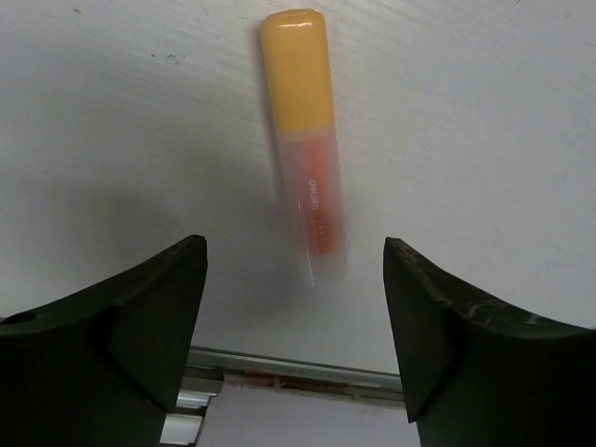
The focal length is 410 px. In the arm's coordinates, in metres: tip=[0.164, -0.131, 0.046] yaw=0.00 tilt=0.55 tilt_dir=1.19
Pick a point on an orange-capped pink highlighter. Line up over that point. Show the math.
Orange-capped pink highlighter: pixel (295, 50)
Going straight down, the gripper lands at: (277, 205)
Error right in the image: about 0.006 m
Error up in the image: about 0.066 m
Image right, in the arm's axes = (cos(yaw), sin(yaw)) = (cos(0.00), sin(0.00)) = (1.000, 0.000)
Image up, in the arm's axes = (-sin(yaw), cos(yaw)) = (0.000, 1.000)
Move = error right * image right + error up * image up = 0.006 * (1.000, 0.000) + 0.066 * (0.000, 1.000) = (0.006, 0.066) m
Goal = tip + move = (0.164, -0.131) + (0.006, 0.066) = (0.170, -0.065) m
Distance to move = sqrt(0.006^2 + 0.066^2) = 0.066 m
Lined up already (within 0.02 m)? 0.066 >= 0.02, so no
